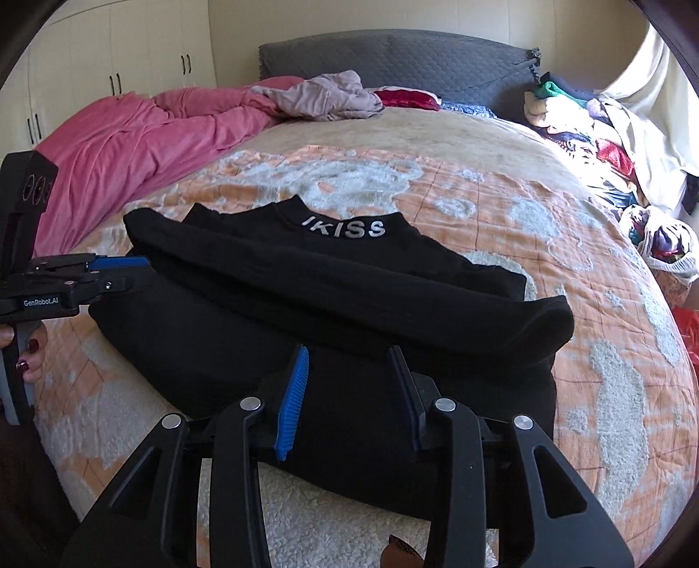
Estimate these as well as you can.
Along the viewing axis, the pink duvet @ (144,131) lies beyond the IKISS lettering @ (345,227) by 16.7 centimetres.
Along the viewing axis, the spot at (443,248) lies beyond the spot at (331,293) by 8.8 centimetres.
Along the viewing axis, the spot at (358,81) lies beyond the spot at (420,211) by 59.7 centimetres.
Along the viewing axis, the spot at (298,74) lies beyond the spot at (340,330) by 142.8 centimetres.
Seen from the camera, the spot at (246,226) lies at a depth of 29.7 centimetres.
The pink duvet @ (144,131) and the IKISS lettering @ (345,227) sit about 63.4 centimetres from each other.
